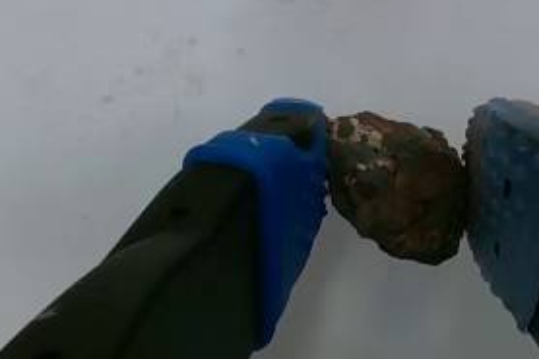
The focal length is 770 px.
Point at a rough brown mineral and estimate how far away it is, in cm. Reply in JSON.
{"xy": [396, 173], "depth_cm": 13.4}
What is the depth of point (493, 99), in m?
0.129
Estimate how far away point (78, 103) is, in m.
0.131
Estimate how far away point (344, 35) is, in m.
0.131
